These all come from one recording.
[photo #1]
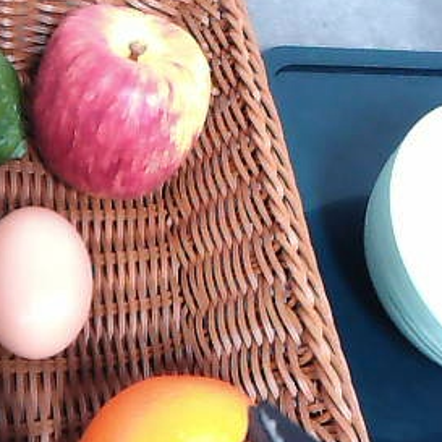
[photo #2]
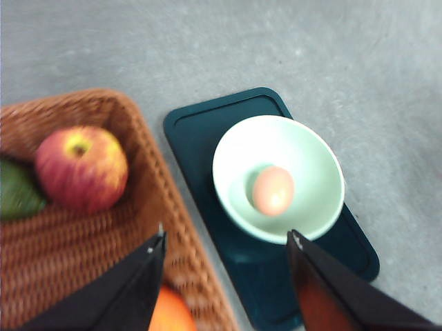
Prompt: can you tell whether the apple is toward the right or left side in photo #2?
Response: Left.

